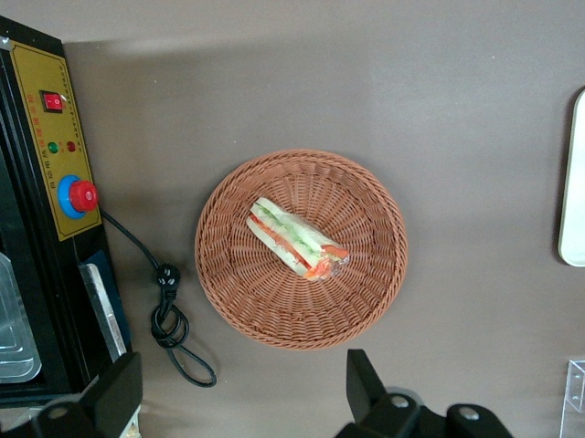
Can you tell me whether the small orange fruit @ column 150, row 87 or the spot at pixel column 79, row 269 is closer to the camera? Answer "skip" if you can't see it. skip
Any basket in view? Yes or no? yes
